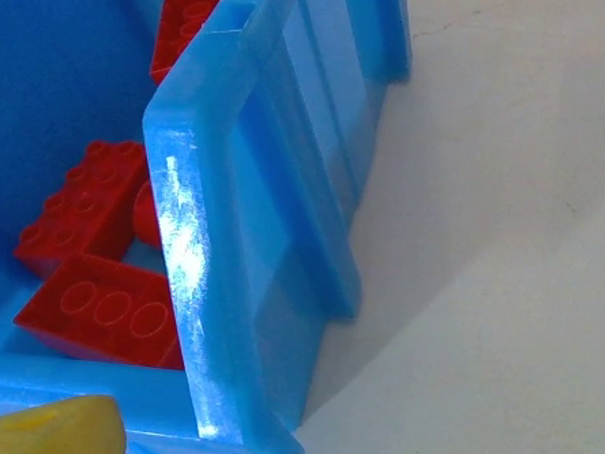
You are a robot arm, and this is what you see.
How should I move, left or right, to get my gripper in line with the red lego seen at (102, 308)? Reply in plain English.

The answer is left.

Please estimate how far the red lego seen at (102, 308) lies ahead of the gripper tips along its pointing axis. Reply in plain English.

79 millimeters or so.

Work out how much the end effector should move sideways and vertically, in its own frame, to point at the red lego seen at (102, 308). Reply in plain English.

It's 96 millimeters to the left and 31 millimeters down.

